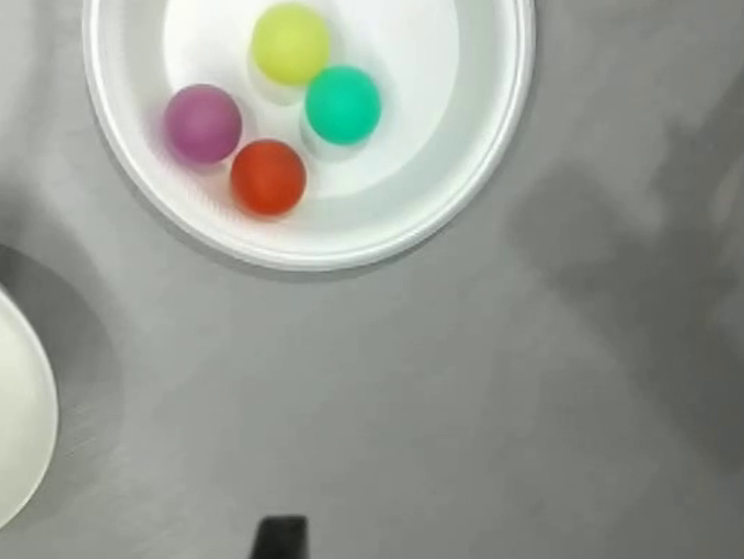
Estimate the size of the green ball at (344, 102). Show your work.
Actual size ≈ 3.7 cm
Edge pixels: (344, 67), (344, 145)
Apparent size = 145 − 67 = 78 px
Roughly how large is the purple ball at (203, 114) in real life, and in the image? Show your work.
Actual size ≈ 3.8 cm
Edge pixels: (203, 85), (203, 166)
Apparent size = 166 − 85 = 81 px
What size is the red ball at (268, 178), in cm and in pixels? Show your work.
Actual size ≈ 3.8 cm
Edge pixels: (268, 140), (268, 217)
Apparent size = 217 − 140 = 77 px
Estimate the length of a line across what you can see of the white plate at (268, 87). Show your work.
Actual size ≈ 22.3 cm
Edge pixels: (91, 87), (528, 87)
Apparent size = 528 − 91 = 437 px
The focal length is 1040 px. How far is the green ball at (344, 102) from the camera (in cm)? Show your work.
Distance from the camera = focal length × actual size ÷ apparent size = 1040 × 3.7 ÷ 78 = 49.3 cm
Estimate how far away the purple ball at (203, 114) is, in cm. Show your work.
Distance from the camera = focal length × actual size ÷ apparent size = 1040 × 3.8 ÷ 81 = 48.8 cm
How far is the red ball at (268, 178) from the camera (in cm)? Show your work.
Distance from the camera = focal length × actual size ÷ apparent size = 1040 × 3.8 ÷ 77 = 51.3 cm
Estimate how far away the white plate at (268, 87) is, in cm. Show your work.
Distance from the camera = focal length × actual size ÷ apparent size = 1040 × 22.3 ÷ 437 = 53.1 cm
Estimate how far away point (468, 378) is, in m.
0.626
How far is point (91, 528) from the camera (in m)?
0.628
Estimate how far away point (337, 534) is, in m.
0.654
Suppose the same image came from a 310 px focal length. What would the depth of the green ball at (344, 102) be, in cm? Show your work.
Distance from the camera = focal length × actual size ÷ apparent size = 310 × 3.7 ÷ 78 = 14.7 cm
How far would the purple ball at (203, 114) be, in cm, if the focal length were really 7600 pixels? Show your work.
Distance from the camera = focal length × actual size ÷ apparent size = 7600 × 3.8 ÷ 81 = 356.5 cm
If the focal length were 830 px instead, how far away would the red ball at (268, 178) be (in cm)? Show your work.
Distance from the camera = focal length × actual size ÷ apparent size = 830 × 3.8 ÷ 77 = 41.0 cm
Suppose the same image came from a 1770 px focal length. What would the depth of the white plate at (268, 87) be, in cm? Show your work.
Distance from the camera = focal length × actual size ÷ apparent size = 1770 × 22.3 ÷ 437 = 90.3 cm
